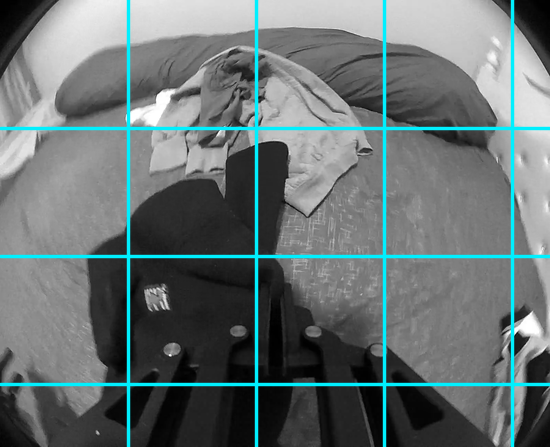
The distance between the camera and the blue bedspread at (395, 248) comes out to twenty-eight centimetres.
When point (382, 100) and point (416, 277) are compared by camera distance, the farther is point (382, 100).
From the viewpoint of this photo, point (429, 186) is thirty-five centimetres away.
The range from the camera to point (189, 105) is thirty-nine centimetres.
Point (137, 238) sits nineteen centimetres from the camera.
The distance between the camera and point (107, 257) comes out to nineteen centimetres.
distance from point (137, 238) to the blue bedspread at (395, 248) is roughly thirty-four centimetres
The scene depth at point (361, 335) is twenty-two centimetres.
